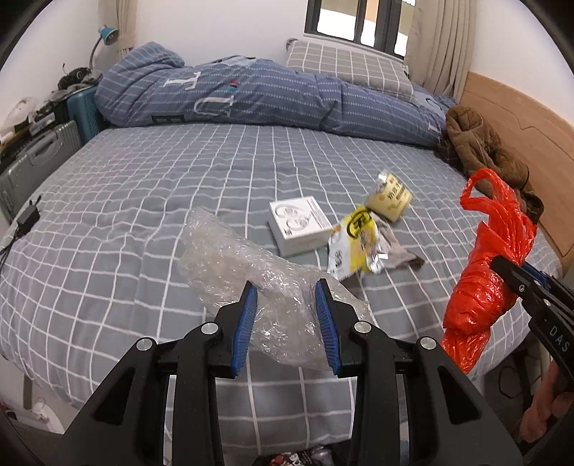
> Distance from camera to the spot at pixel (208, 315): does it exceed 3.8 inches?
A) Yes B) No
A
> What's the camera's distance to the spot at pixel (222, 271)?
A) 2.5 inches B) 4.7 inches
B
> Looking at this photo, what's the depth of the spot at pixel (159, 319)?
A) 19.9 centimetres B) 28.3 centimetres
A
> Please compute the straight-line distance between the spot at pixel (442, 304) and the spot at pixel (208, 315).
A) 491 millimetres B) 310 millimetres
B
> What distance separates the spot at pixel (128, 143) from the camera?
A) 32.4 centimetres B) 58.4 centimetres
B
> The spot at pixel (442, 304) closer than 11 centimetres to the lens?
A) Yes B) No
B
